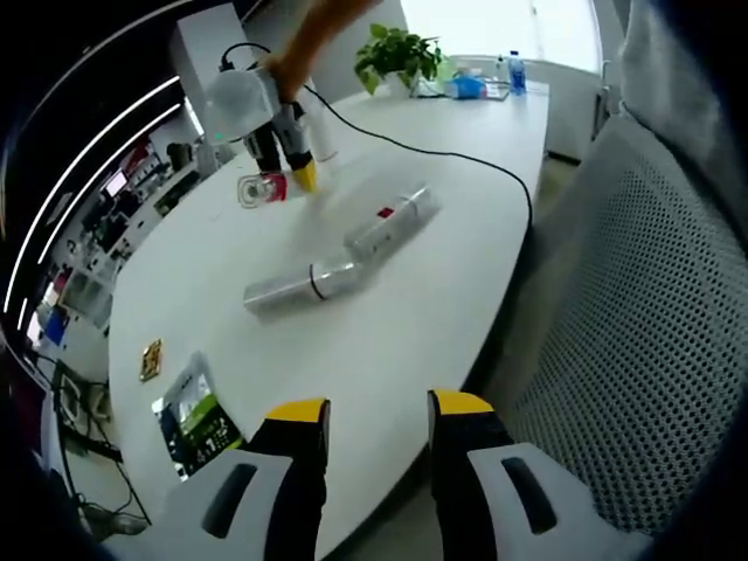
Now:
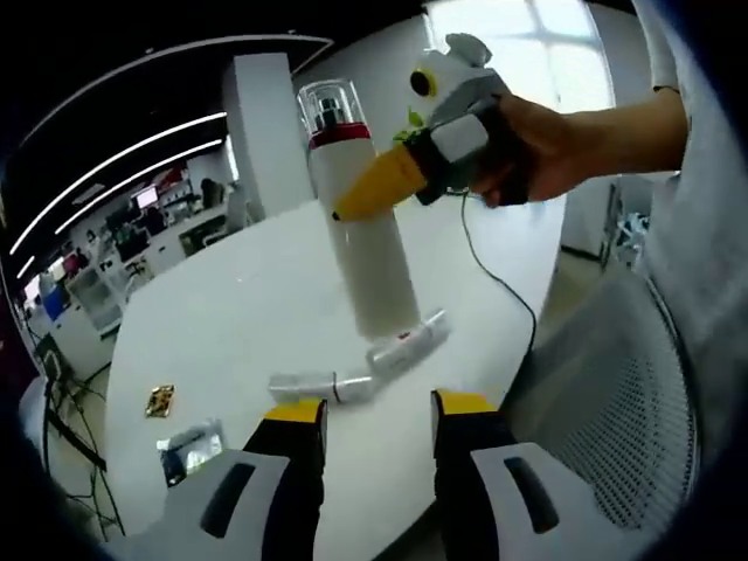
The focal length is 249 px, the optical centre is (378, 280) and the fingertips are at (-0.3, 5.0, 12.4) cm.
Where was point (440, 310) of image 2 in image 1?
[423, 185]
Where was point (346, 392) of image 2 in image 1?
[327, 284]
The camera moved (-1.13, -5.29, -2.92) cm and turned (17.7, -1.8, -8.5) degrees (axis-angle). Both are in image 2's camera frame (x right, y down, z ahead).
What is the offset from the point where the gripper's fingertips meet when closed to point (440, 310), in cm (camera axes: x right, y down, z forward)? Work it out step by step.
Same point in image 1: (423, 185)
Lens distortion: too large to triangulate
Depth by eye ~ 32.2 cm
Right of the camera ~ 8.2 cm
Down from the camera ~ 4.0 cm
Offset = (right, down, depth) - fingertips = (8.2, 4.0, 32.2) - (-0.3, 5.0, 12.4) = (8.5, -1.0, 19.8) cm
If I closed now, would that point be between the fingertips? no
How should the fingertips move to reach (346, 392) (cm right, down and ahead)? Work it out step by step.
Same point in image 1: (327, 284)
Lens distortion: too large to triangulate
Depth by eye ~ 24.1 cm
Right of the camera ~ -3.3 cm
Down from the camera ~ 11.7 cm
Offset = (right, down, depth) - fingertips = (-3.3, 11.7, 24.1) - (-0.3, 5.0, 12.4) = (-3.0, 6.7, 11.7) cm
If I closed now, would that point be between the fingertips? no
